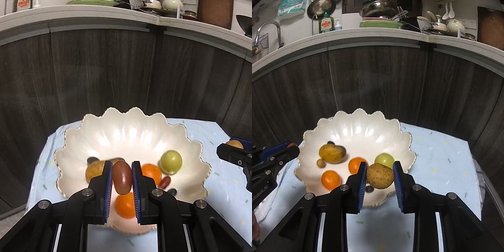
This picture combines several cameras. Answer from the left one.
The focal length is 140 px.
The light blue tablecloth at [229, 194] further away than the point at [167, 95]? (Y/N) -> N.
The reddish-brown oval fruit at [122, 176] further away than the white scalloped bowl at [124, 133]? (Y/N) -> N.
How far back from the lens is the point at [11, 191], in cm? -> 41.1 cm.
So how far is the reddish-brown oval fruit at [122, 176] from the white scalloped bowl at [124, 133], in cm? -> 23.9 cm.
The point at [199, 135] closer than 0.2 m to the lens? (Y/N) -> N.
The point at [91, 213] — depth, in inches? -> 2.5 in.
